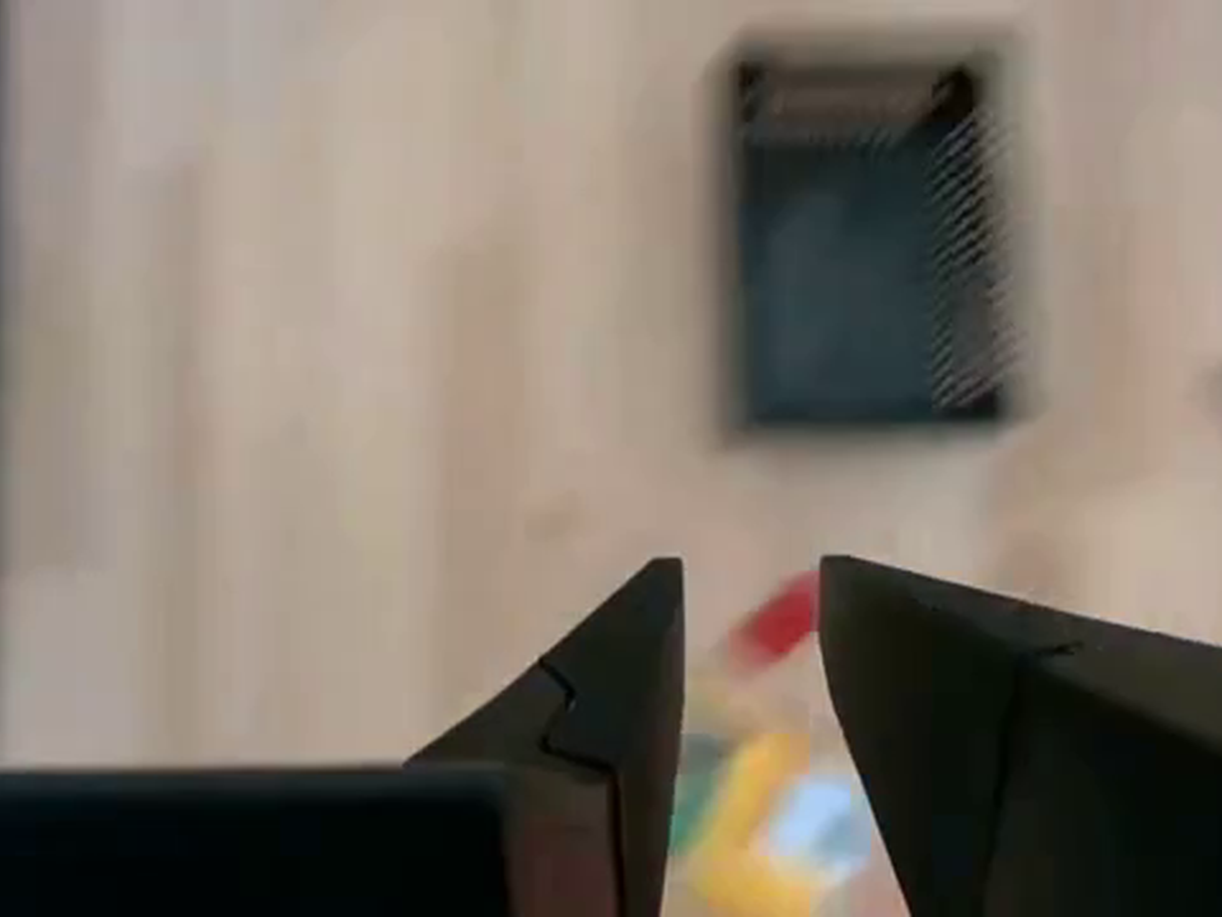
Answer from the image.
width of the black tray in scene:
12.0 cm
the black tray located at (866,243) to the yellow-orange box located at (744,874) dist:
27.4 cm
